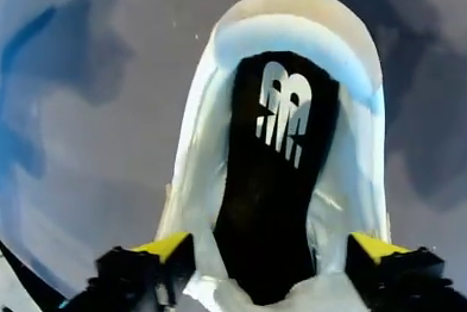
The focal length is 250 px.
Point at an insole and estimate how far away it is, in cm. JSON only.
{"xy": [284, 106], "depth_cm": 13.8}
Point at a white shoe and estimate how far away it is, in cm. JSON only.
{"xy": [279, 173], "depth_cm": 15.0}
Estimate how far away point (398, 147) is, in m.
0.181
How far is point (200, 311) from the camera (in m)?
0.271
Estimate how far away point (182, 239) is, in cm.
9.7
